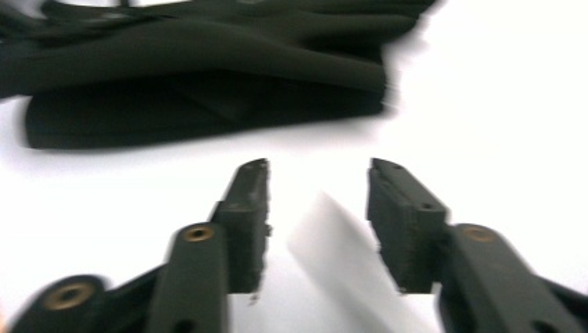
Q1. Range to pixel x=520, y=244? (Unit: millimetres) Roughly is fine. Use a full sentence.
A1. The depth of pixel x=520, y=244 is 128 millimeters.

Q2. Camera distance of the black glove @ x=210, y=77? (Unit: millimetres) Roughly is fine. Use a full sentence.
A2. From where the picture was taken, the black glove @ x=210, y=77 is about 155 millimeters away.

Q3. Please compare pixel x=272, y=104 and pixel x=124, y=253 and say which is nearer to the camera. Use a full sentence.
A3. Between pixel x=272, y=104 and pixel x=124, y=253, the one closer to the camera is pixel x=124, y=253.

Q4. Compared with pixel x=203, y=118, is pixel x=350, y=317 closer to the camera? (yes/no)
A4. Yes

Q5. how far between the black glove @ x=210, y=77 and pixel x=203, y=118
(Unit: millimetres) Roughly is fine. Use a full sentence.
A5. Measured in 3D, the distance from the black glove @ x=210, y=77 to pixel x=203, y=118 is 22 millimeters.

Q6. How far back from the lens is pixel x=110, y=242? (Unit: millimetres) Roughly is fine. Use a full sentence.
A6. The picture puts pixel x=110, y=242 at a depth of 131 millimeters.

